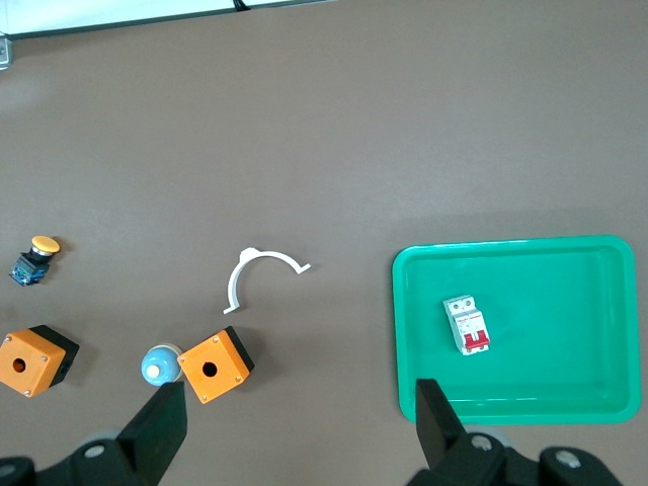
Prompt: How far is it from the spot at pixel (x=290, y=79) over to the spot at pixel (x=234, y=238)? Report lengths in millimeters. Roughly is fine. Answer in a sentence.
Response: In the real scene, the spot at pixel (x=290, y=79) and the spot at pixel (x=234, y=238) are separated by 261 millimeters, point to point.

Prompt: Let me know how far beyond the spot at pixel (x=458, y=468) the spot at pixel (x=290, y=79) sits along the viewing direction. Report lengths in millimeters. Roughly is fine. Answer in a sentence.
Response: The front-to-back separation from the spot at pixel (x=458, y=468) back to the spot at pixel (x=290, y=79) is 509 millimeters.

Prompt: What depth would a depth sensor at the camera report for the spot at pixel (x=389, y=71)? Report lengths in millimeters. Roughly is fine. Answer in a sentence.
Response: The depth of the spot at pixel (x=389, y=71) is 588 millimeters.

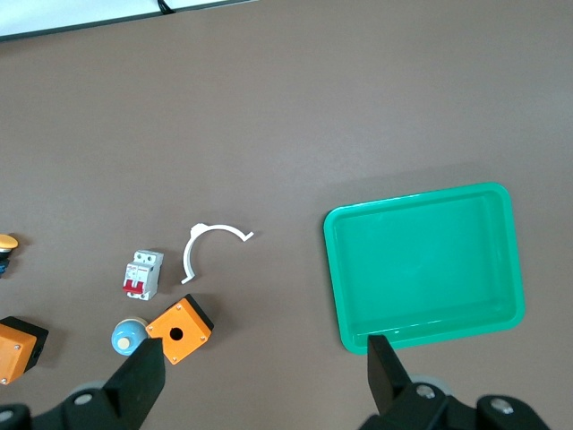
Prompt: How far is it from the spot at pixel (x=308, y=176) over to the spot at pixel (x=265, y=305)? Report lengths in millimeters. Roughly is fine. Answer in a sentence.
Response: In the real scene, the spot at pixel (x=308, y=176) and the spot at pixel (x=265, y=305) are separated by 245 millimeters, point to point.

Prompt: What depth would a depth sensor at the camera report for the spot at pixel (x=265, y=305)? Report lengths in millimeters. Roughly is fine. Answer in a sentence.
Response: The depth of the spot at pixel (x=265, y=305) is 626 millimeters.

